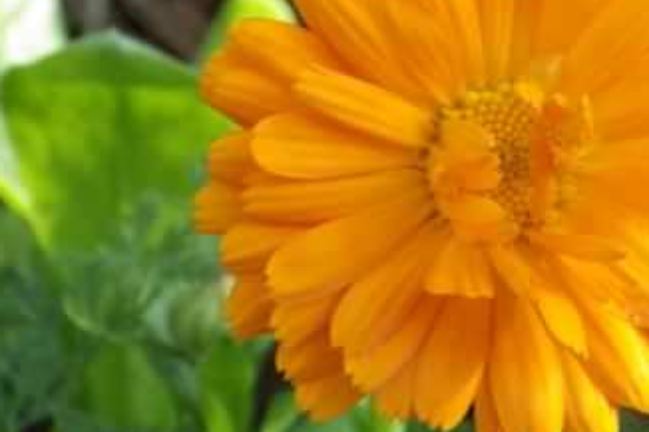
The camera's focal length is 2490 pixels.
How far is the surface at [313, 0] from me, looking through this camera? Round it. Spell it out.
Twenty-four centimetres
How far is the marigold flower seen at [496, 160] from me, looking through this camera? Round it. Spell it out.
Twenty-four centimetres
How far is the yellow disc floret seen at [500, 160] from me, looking through this camera? Round it. Spell it out.
Twenty-four centimetres
How far is the surface at [496, 357] from me, looking through this camera? Round it. Spell it out.
Twenty-four centimetres
How far is the pale green leaf seen at [104, 134] from me, looking through this camera? Round it. Spell it out.
Thirty centimetres
How far is the surface at [359, 285] from me, looking through this camera? Round it. Spell it out.
Twenty-three centimetres
Guess how far the surface at [568, 96] is from the lens. Round it. Spell it out.
Twenty-five centimetres
